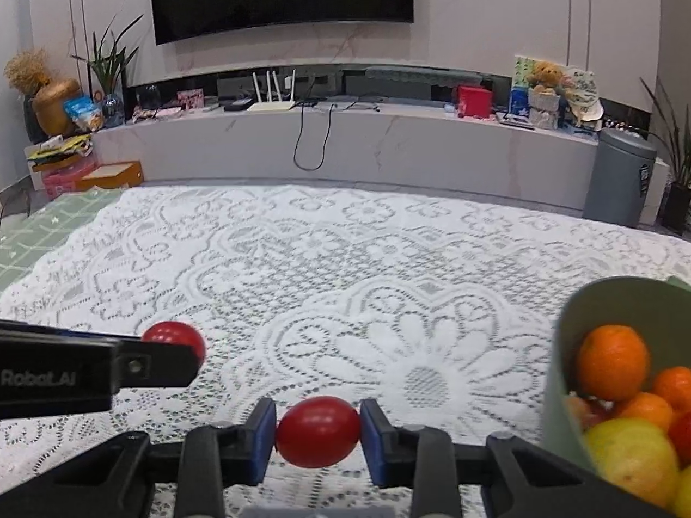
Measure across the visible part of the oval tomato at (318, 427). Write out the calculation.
Real size ~ 2.6 cm
Edge pixels: (318, 396), (318, 468)
Size in pixels = 468 - 396 = 72 px
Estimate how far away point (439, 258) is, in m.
0.376
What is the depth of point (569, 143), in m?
1.327
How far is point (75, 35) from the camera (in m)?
1.637
